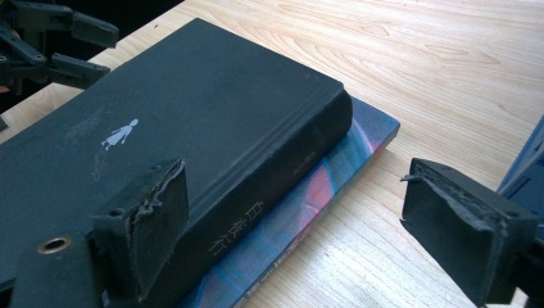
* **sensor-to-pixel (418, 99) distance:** 226mm
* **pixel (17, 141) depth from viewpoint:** 172mm
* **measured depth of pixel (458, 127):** 203mm
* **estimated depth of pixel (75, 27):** 280mm
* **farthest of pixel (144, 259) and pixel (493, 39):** pixel (493, 39)
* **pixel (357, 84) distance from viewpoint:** 250mm
